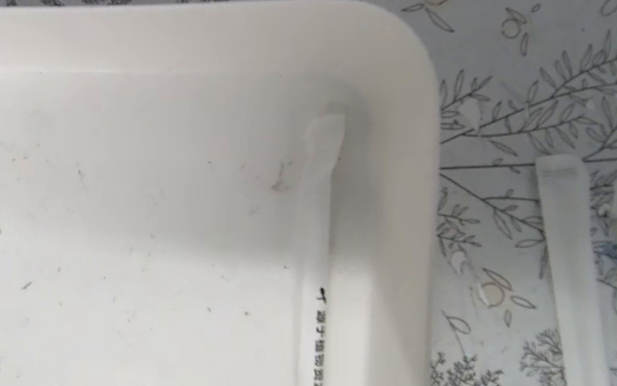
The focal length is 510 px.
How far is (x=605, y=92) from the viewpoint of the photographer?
19.4cm

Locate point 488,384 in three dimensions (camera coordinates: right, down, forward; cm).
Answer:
(5.5, 5.8, 19.1)

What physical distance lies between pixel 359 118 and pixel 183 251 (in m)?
0.07

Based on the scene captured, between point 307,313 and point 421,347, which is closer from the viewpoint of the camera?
point 421,347

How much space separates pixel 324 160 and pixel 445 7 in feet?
0.21

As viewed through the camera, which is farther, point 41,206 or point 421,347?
point 41,206

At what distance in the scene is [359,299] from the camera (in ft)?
0.59

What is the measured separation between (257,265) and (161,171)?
4.6 centimetres

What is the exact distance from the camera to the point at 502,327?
19.1 centimetres

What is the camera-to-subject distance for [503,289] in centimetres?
19.1

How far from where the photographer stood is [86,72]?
0.570 ft

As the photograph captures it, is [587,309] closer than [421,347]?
No

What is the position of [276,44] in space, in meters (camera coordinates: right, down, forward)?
(-0.011, -0.044, 0.164)

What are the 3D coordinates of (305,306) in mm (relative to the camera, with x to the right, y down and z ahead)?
(-3, 35, 176)

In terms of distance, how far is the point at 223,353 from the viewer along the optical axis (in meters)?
0.18

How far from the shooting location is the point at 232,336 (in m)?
0.18

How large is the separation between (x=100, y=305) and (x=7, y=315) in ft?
0.12

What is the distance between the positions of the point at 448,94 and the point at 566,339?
0.268 feet

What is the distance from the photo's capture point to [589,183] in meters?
0.19

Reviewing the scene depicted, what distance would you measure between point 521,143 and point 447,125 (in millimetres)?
23

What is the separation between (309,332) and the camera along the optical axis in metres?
0.17
